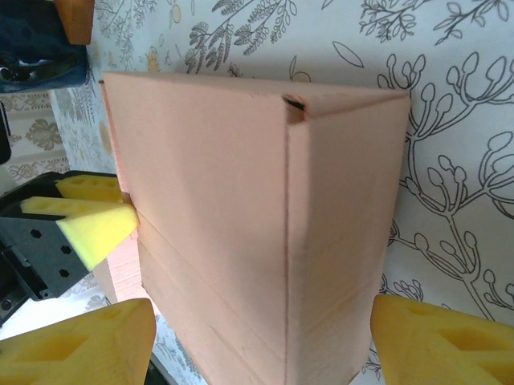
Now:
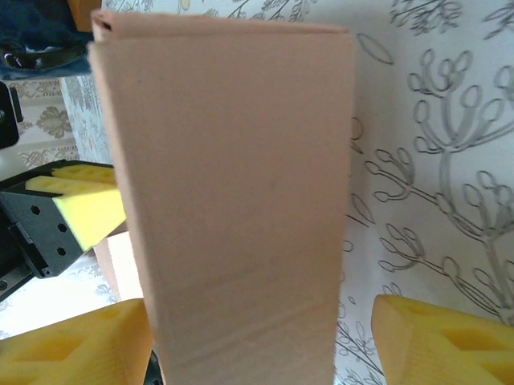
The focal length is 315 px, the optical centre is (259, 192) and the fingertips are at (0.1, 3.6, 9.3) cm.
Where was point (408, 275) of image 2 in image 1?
[387, 253]
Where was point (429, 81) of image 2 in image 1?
[394, 80]
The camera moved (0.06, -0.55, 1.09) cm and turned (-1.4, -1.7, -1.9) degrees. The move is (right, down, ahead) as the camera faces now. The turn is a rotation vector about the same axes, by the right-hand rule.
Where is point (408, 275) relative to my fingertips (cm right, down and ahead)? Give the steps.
In image 1: (387, 253)
Lens distortion: small
Corrected for the turn = (387, 253) rotated by (1.4, 1.7, 1.9) degrees = (395, 250)
Parallax in y = 250 - 275 = -25 px
Pixels from centre = 250 - 192 = 58 px
Depth = (focal length · move down - pixels from centre · move ahead) / parallax = (315 · (-0.55) - 58 · 1.09) / (-25) = (-173.25 - 63.22) / (-25) = -236.47 / (-25) = 9.5 cm
Right of the camera = (x - centre x) · depth / focal length = (408 - 259) · 9.5 / 315 = 4.5 cm
Down from the camera = (y - centre y) · depth / focal length = (275 - 192) · 9.5 / 315 = 2.5 cm
Offset = (right, down, depth) - fingertips = (4.5, 2.5, 9.5) - (0.1, 3.6, 9.3) = (4.4, -1.1, 0.2) cm
Would the fingertips close on that exact spot? maybe
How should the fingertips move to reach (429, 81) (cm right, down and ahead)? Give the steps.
In image 1: (394, 80)
Lens distortion: small
Corrected for the turn = (394, 80) rotated by (1.4, 1.7, 1.9) degrees = (410, 74)
Parallax in x = 410 - 429 = -19 px
Pixels from centre = 410 - 259 = 151 px
Depth = (focal length · move right - pixels from centre · move ahead) / parallax = (315 · 0.06 - 151 · 1.09) / (-19) = (18.9 - 164.59) / (-19) = -145.69 / (-19) = 7.7 cm
Right of the camera = (x - centre x) · depth / focal length = (429 - 259) · 7.7 / 315 = 4.2 cm
Down from the camera = (y - centre y) · depth / focal length = (81 - 192) · 7.7 / 315 = -2.7 cm
Offset = (right, down, depth) - fingertips = (4.2, -2.7, 7.7) - (0.1, 3.6, 9.3) = (4.1, -6.3, -1.6) cm
Would the fingertips close on that exact spot? no
